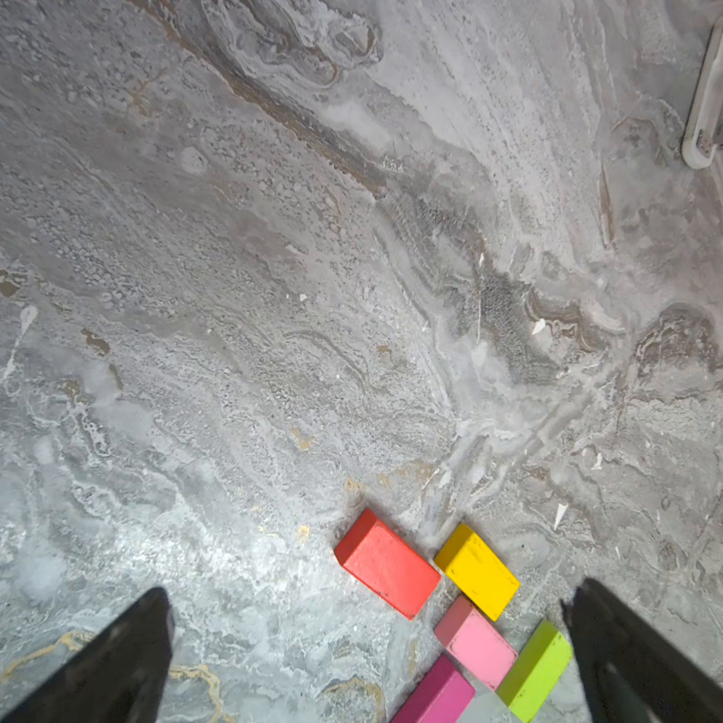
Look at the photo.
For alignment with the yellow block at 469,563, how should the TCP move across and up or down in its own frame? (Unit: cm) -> 5.8 centimeters right, 11.9 centimeters down.
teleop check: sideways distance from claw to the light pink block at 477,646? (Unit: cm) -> 6.6 centimeters right.
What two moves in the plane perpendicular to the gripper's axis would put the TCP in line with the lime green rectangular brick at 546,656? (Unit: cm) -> 12.1 centimeters right, 20.7 centimeters down.
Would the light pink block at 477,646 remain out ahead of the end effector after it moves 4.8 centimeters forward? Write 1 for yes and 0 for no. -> 1
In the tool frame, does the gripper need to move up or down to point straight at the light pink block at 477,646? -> Down.
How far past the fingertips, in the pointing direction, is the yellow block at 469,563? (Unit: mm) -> About 106 millimeters.
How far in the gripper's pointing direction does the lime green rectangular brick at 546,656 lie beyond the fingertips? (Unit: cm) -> About 10.6 centimeters.
